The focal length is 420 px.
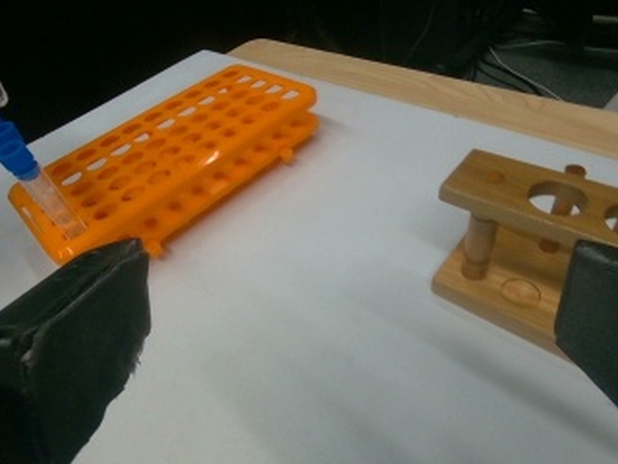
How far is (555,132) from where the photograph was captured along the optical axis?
374 mm

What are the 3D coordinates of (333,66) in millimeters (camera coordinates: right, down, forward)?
(31, -214, 543)

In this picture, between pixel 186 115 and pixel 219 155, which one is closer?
pixel 219 155

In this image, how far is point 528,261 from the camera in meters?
0.241

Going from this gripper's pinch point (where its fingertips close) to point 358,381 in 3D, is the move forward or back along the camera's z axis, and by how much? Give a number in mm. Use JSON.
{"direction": "forward", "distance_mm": 113}

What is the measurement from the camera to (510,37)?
1.828 m

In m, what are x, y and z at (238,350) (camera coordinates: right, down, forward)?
(-0.042, 0.071, 0.251)

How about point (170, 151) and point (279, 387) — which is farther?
point (170, 151)

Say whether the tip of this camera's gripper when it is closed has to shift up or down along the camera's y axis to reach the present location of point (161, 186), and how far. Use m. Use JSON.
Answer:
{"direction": "up", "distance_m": 0.039}

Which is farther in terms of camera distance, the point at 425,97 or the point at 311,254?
the point at 425,97

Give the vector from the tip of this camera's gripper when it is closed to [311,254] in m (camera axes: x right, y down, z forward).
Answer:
(-0.007, 0.009, 0.183)

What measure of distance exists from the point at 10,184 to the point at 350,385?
1.362ft

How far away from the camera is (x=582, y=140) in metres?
0.361

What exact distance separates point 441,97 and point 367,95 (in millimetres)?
81

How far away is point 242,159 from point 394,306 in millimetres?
181

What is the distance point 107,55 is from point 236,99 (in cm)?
92.4

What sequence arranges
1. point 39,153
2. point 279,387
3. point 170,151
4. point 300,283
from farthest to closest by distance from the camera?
point 39,153 > point 170,151 > point 300,283 > point 279,387

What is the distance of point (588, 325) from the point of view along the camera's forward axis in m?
0.075

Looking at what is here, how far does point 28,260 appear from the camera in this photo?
0.344 m

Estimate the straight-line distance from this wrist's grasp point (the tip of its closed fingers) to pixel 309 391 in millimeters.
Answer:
139

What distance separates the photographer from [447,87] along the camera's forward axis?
45.8cm

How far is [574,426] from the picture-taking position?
19.3cm

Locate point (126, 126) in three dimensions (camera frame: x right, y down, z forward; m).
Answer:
(-0.164, -0.094, 0.374)

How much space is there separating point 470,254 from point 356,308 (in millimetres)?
74

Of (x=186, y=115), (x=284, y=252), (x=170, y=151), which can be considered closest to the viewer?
(x=284, y=252)

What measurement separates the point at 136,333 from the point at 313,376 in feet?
0.546

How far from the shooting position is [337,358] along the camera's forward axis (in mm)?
237
